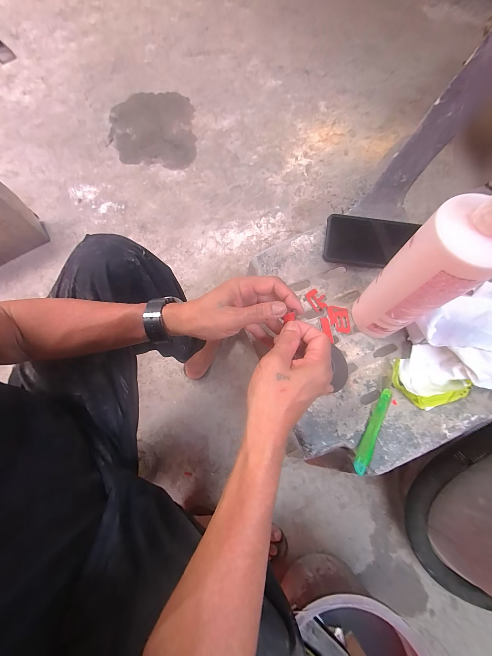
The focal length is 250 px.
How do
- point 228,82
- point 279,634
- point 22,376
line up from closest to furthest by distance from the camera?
point 279,634 → point 22,376 → point 228,82

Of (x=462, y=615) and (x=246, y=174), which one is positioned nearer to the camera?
(x=462, y=615)

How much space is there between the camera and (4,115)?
3.688 feet

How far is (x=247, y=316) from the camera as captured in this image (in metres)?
0.280

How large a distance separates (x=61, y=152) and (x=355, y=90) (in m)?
1.325

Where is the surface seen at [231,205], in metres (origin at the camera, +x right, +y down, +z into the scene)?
(-0.053, -0.464, 0.959)

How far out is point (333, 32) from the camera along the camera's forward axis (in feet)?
4.096

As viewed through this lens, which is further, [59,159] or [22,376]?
[59,159]

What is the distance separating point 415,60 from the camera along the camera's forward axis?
1.178m

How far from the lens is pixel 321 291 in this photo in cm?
43.3

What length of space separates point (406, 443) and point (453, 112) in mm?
429

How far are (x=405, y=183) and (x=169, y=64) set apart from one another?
1451 millimetres

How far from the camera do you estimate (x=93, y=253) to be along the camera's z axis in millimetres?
349

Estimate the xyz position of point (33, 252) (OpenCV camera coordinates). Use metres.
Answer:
(-0.757, -0.270, 0.902)

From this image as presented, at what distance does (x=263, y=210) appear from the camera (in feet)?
3.100

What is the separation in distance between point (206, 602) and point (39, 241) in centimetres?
111.8

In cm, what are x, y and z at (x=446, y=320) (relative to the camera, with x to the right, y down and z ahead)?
(28.8, -1.1, 36.4)

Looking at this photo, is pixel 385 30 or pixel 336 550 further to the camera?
pixel 385 30

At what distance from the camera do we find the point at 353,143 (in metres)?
1.032

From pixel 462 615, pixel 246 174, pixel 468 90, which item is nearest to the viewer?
pixel 468 90

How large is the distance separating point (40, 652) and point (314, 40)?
2.017m

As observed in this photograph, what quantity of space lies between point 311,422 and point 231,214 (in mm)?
831

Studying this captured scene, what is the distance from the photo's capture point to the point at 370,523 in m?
0.629
